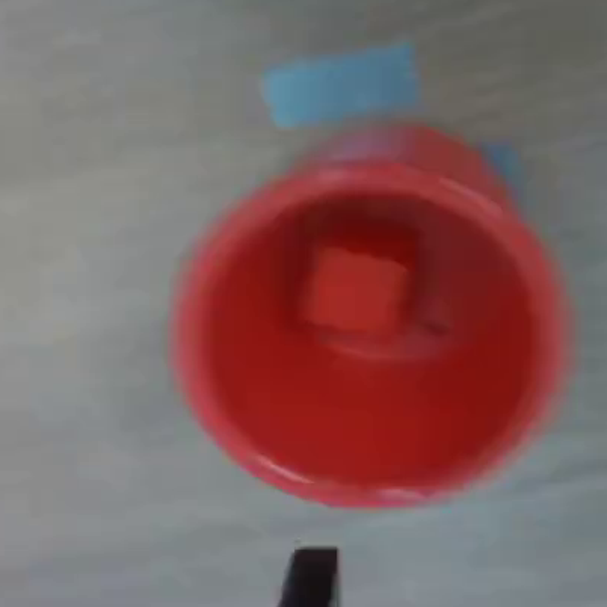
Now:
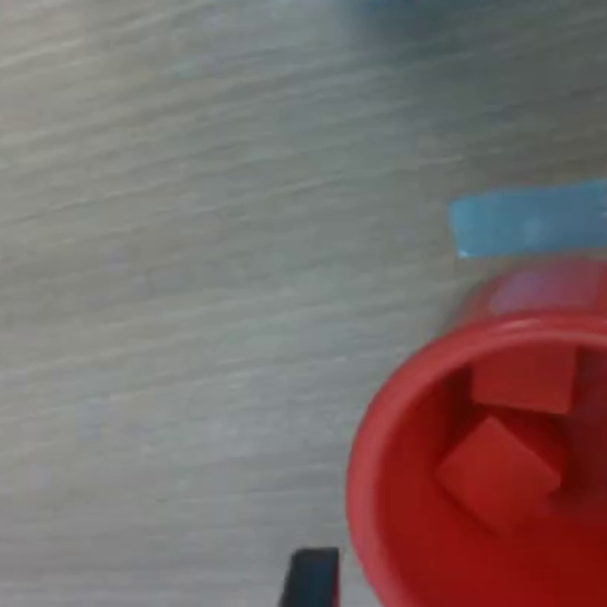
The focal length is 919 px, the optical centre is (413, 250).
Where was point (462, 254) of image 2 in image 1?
[279, 126]
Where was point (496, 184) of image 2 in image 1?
[303, 55]
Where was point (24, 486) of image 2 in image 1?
out of view
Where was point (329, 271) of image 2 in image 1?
[151, 150]
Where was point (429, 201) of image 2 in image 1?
[241, 75]
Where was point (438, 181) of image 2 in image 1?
[248, 55]
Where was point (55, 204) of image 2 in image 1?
out of view
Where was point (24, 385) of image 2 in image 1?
out of view
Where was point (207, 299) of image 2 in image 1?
[30, 188]
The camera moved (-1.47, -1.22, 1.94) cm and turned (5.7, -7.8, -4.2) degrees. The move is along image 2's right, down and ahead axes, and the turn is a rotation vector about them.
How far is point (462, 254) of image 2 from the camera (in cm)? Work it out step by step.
Match in image 1: (279, 126)
Lens distortion: small
With the camera's turn undone = (279, 126) rotated by (-5.7, 7.8, 4.2) degrees = (412, 214)
Shift in x = 412 - 462 = -50 px
Pixels from centre = 412 - 413 = -1 px
Depth = (focal length * move right - pixels from centre * move ahead) / shift = (919 * (-1.47) - (-1) * 1.94) / (-50) = (-1350.93 - (-1.94)) / (-50) = -1348.99 / (-50) = 27.0 cm
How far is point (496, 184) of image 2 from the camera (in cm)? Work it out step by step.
Match in image 1: (303, 55)
Lens distortion: small
With the camera's turn undone = (303, 55) rotated by (-5.7, 7.8, 4.2) degrees = (440, 147)
Shift in x = 440 - 496 = -56 px
Pixels from centre = 440 - 413 = 27 px
Depth = (focal length * move right - pixels from centre * move ahead) / shift = (919 * (-1.47) - 27 * 1.94) / (-56) = (-1350.93 - 52.38) / (-56) = -1403.31 / (-56) = 25.1 cm
